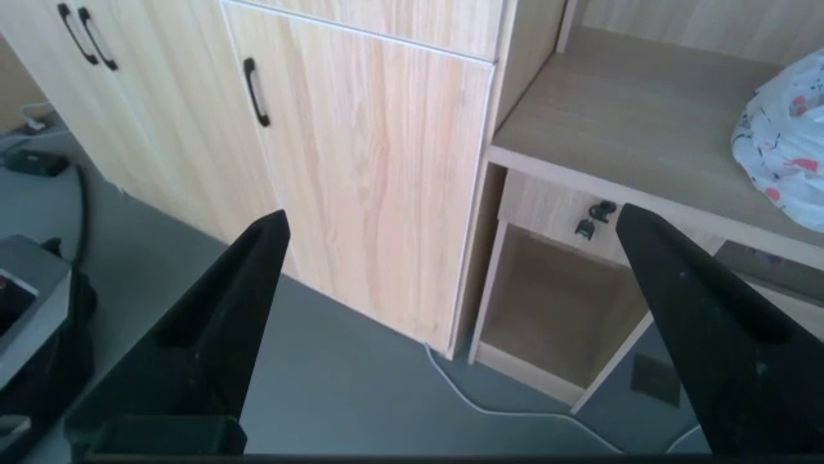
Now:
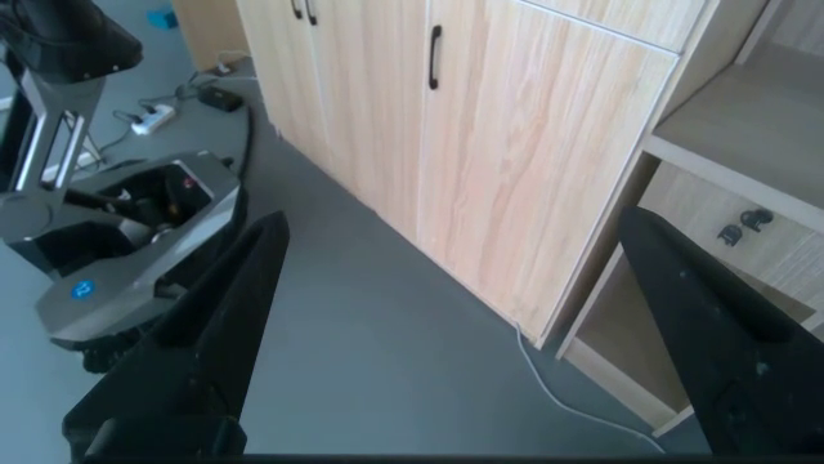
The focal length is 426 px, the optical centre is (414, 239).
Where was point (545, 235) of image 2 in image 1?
[422, 255]
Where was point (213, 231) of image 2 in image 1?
[46, 335]
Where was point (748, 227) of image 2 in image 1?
[598, 220]
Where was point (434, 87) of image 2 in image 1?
[266, 123]
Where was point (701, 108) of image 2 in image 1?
[533, 106]
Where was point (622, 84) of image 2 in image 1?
[449, 99]
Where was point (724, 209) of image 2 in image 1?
[573, 206]
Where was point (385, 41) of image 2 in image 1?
[199, 80]
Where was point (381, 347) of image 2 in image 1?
[287, 407]
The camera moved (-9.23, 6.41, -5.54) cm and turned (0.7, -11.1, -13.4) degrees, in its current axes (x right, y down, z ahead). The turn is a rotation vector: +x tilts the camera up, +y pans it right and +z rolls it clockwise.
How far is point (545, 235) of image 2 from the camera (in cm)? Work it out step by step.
In image 1: (422, 255)
Lens distortion: small
With the camera's turn undone = (422, 255) rotated by (-0.7, 11.1, 13.4) degrees = (500, 272)
Disparity in x = 500 - 545 = -45 px
Pixels from centre = 500 - 414 = 86 px
Depth = (focal length * move right - pixels from centre * move ahead) / disparity = (426 * (-9.23) - 86 * (-5.54)) / (-45) = (-3931.98 - (-476.44)) / (-45) = -3455.54 / (-45) = 76.8 cm
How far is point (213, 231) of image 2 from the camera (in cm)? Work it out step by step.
In image 1: (46, 335)
Lens distortion: small
With the camera's turn undone = (46, 335) rotated by (-0.7, 11.1, 13.4) degrees = (159, 260)
Disparity in x = 159 - 213 = -54 px
Pixels from centre = 159 - 414 = -255 px
Depth = (focal length * move right - pixels from centre * move ahead) / disparity = (426 * (-9.23) - (-255) * (-5.54)) / (-54) = (-3931.98 - 1412.7) / (-54) = -5344.68 / (-54) = 99.0 cm
